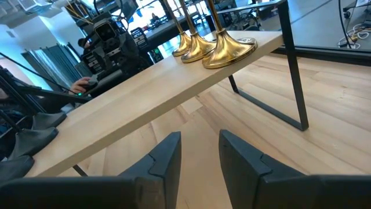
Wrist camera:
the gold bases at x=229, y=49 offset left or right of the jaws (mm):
38 to the right
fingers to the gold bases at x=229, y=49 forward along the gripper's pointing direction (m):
0.12
